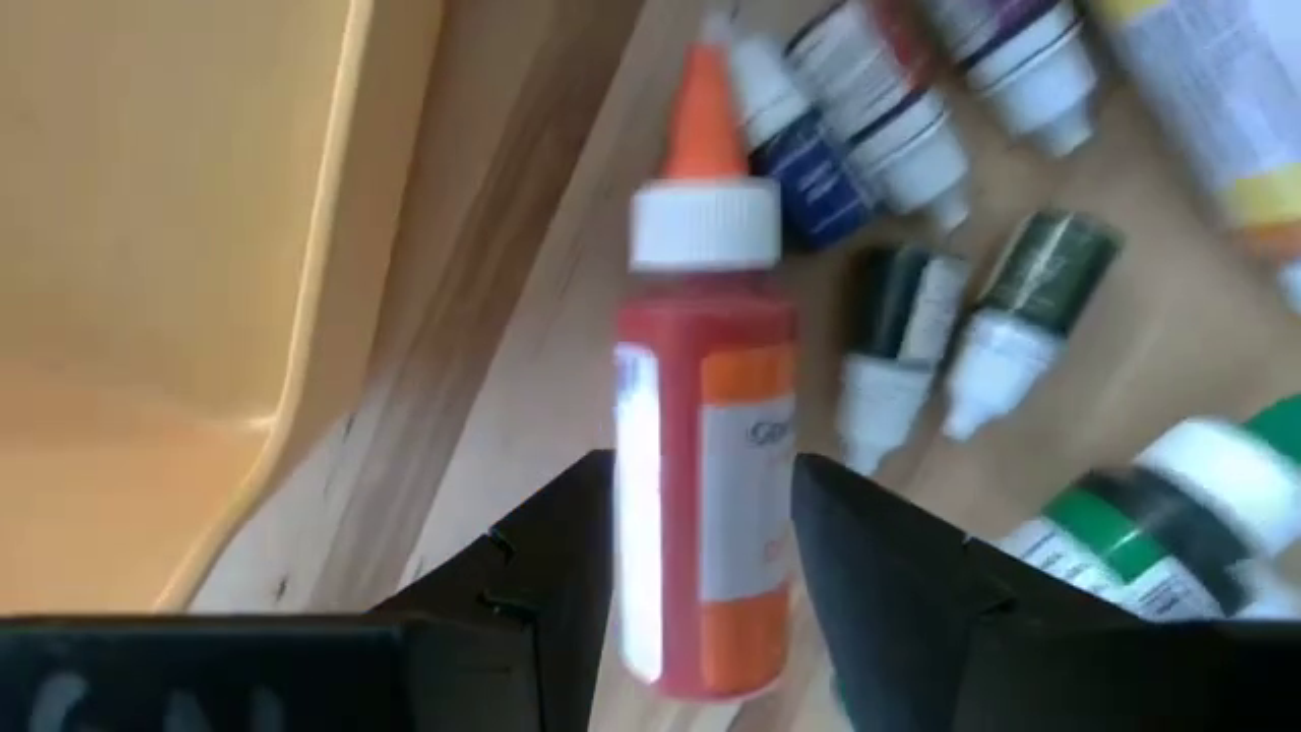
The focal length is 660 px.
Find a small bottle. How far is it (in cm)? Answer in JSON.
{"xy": [1064, 247], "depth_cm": 12.6}
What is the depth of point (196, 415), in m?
0.143
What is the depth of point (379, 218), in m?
0.125
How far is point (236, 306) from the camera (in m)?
0.139
